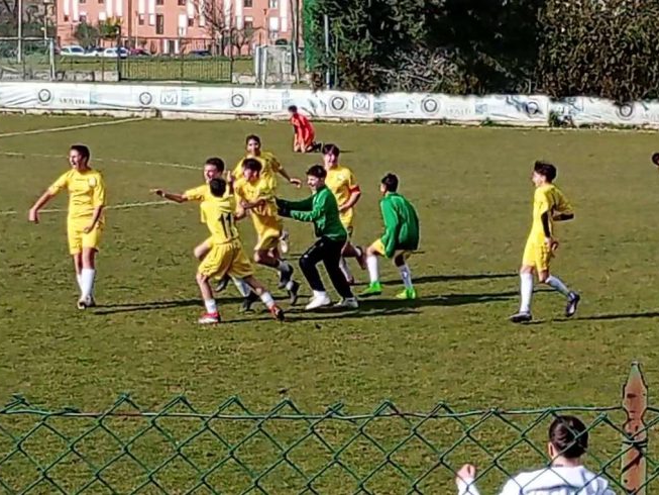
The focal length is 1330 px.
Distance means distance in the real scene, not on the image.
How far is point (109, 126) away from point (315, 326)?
28360mm

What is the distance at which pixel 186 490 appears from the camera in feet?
25.7

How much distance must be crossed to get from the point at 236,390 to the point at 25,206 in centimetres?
1244

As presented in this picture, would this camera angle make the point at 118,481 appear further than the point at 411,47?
No

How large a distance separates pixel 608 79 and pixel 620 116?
2.14 meters

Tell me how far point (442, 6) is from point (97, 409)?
37.4 metres

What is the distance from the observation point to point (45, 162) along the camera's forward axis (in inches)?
1173

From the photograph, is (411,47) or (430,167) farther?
(411,47)

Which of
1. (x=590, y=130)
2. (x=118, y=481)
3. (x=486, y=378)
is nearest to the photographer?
(x=118, y=481)

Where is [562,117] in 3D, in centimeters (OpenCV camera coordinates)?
(734, -409, 4175)

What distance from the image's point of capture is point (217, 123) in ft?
135

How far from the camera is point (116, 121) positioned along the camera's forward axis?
138 feet

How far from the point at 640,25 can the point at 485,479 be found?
3865 centimetres

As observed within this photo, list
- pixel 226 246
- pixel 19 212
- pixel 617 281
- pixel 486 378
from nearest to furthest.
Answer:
pixel 486 378 → pixel 226 246 → pixel 617 281 → pixel 19 212

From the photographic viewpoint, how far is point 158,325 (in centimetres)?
1288

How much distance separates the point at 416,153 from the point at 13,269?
1758 cm

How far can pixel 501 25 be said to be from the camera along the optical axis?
46.0m

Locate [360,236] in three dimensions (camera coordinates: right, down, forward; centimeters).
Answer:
(44, -15, 1873)

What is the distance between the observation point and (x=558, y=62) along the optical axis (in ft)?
145

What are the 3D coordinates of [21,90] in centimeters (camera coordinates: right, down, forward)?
(-1049, -535, 4531)

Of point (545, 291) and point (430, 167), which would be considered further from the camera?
point (430, 167)

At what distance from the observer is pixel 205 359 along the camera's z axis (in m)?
11.5

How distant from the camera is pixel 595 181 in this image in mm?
26579
